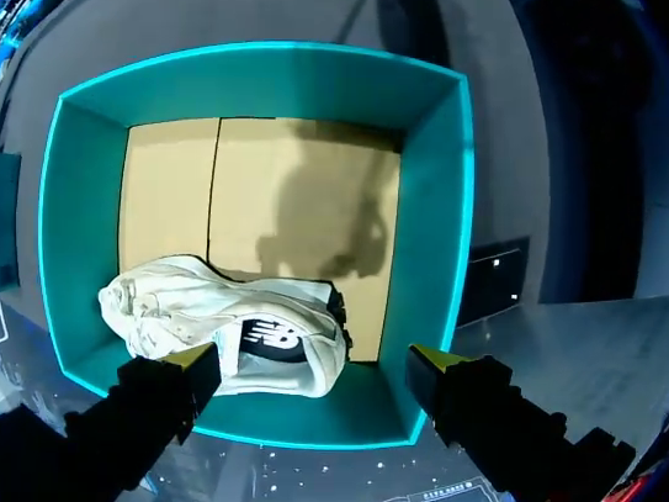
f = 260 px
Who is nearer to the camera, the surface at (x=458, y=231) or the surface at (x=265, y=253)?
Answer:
surface at (x=458, y=231)
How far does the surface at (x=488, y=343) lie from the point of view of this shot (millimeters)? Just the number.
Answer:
327
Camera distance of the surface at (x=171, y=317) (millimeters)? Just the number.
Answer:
185
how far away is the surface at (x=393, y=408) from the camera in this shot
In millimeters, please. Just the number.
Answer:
221
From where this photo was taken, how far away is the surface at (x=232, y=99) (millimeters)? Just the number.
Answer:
209
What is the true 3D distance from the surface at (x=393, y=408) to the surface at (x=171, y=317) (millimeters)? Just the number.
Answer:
225
